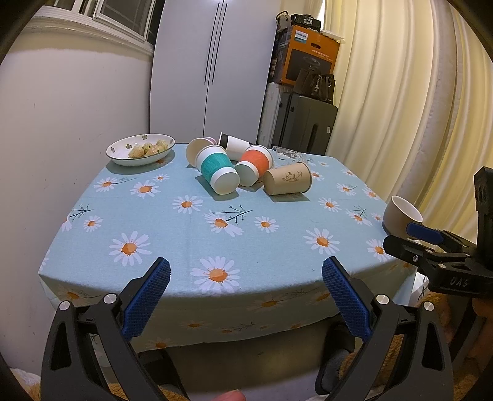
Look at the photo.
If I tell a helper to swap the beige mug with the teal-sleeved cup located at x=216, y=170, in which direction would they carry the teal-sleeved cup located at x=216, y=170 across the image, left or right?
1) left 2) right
2
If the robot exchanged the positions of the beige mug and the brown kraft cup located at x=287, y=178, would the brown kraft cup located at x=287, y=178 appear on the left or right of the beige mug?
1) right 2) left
1
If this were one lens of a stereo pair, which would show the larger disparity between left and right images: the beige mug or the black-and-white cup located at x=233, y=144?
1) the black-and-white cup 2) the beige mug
2
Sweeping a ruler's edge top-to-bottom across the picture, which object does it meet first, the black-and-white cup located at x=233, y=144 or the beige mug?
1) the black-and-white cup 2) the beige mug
1
